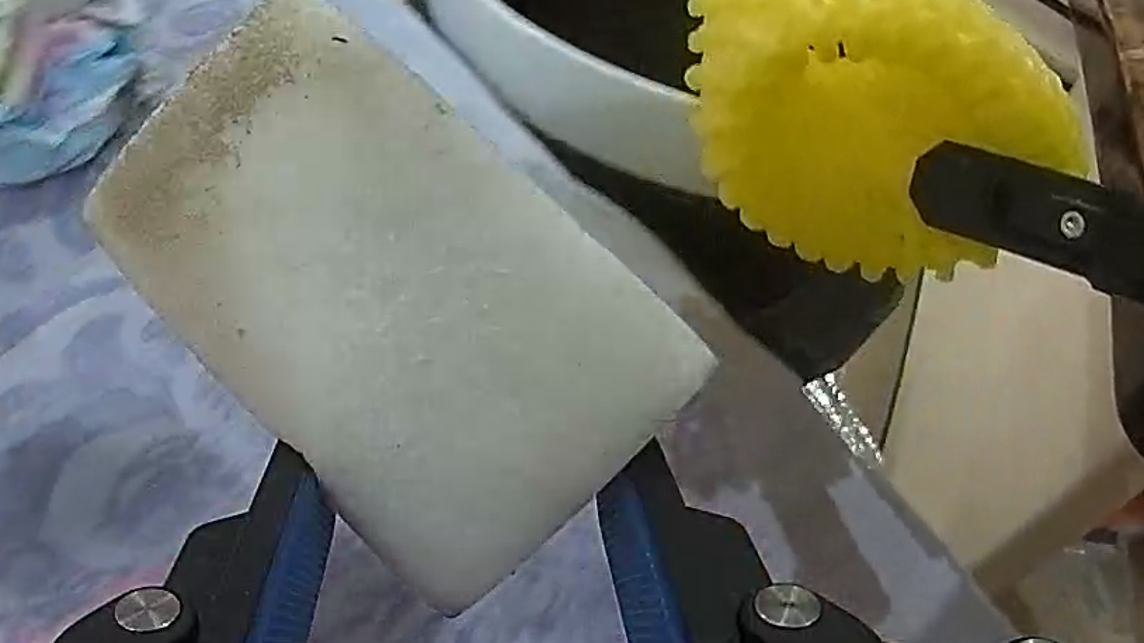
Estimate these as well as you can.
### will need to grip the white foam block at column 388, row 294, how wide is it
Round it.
Around 4 centimetres across.

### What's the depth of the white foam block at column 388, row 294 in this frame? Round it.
The depth is 10 centimetres.

